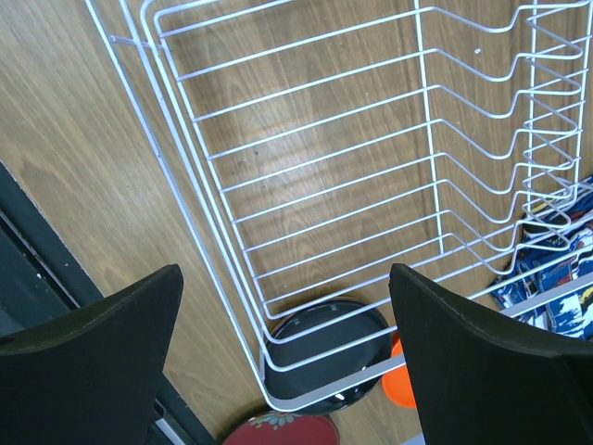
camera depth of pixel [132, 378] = 0.10 metres
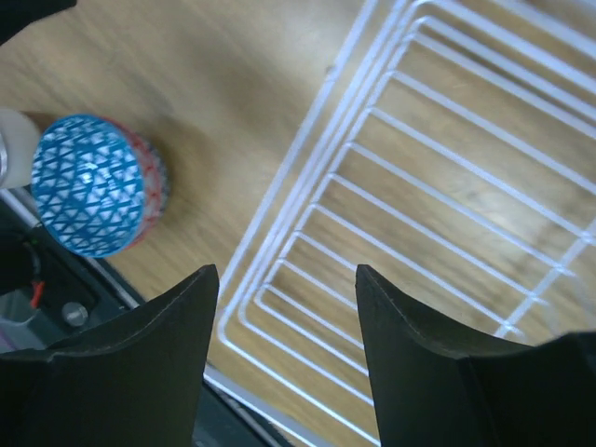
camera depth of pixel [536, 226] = 0.30 metres
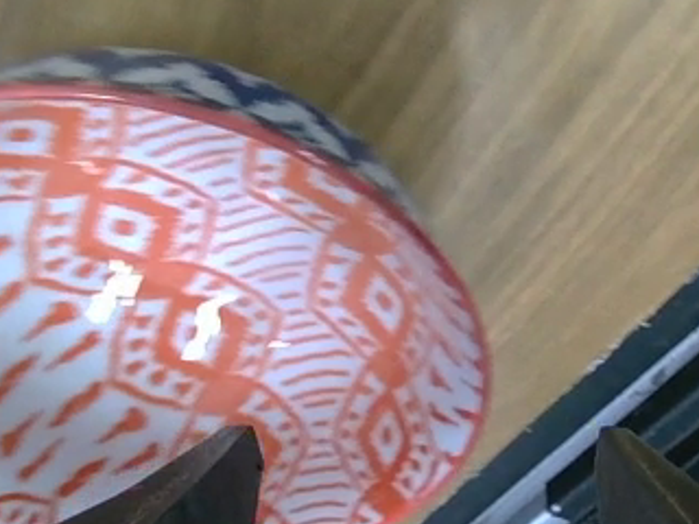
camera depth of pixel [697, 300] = 0.23 metres
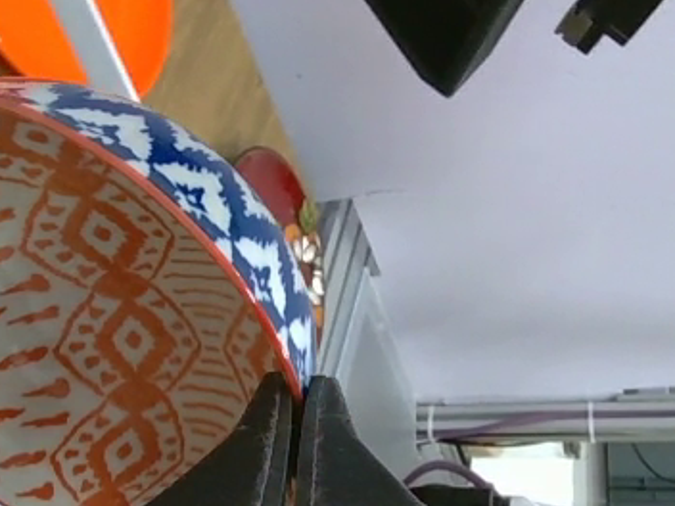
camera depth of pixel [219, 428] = 0.18 metres
